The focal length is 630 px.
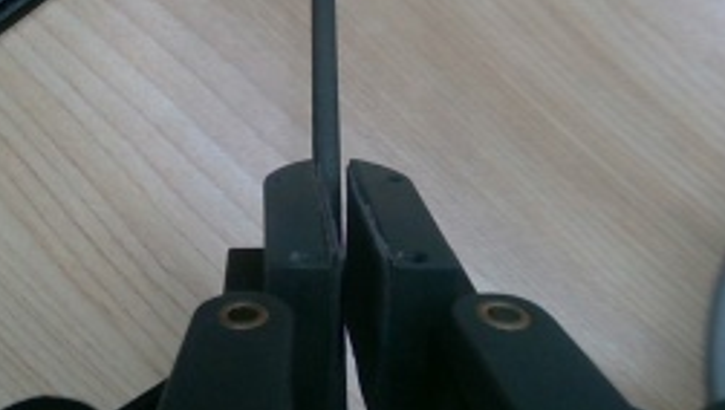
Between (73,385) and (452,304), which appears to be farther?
(73,385)

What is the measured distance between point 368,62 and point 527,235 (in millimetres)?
68

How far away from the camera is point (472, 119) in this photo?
0.620 feet

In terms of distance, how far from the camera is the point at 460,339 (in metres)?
0.071

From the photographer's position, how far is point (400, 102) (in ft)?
0.616

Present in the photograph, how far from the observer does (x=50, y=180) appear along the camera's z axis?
16.6cm

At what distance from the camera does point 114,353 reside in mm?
154

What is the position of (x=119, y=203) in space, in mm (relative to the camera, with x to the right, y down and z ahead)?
(-67, 0, 167)

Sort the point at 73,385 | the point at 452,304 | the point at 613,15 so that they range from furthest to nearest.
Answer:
the point at 613,15 → the point at 73,385 → the point at 452,304

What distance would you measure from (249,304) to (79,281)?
106mm

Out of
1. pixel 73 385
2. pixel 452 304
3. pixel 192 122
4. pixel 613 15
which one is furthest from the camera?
pixel 613 15

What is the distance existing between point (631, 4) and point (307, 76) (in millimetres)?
107

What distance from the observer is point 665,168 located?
7.54 inches

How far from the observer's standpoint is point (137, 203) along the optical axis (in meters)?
0.167

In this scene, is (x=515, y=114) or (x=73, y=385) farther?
(x=515, y=114)

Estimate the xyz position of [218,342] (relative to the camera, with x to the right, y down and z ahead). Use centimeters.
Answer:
(-1.5, 1.5, 6.6)

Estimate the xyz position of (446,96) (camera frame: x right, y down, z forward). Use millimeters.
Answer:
(24, -32, 190)

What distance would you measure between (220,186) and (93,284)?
0.141 feet

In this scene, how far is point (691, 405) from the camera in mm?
170

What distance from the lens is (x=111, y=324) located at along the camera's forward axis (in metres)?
0.156

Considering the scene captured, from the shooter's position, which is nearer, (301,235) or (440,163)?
(301,235)

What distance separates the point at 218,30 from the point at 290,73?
0.089ft
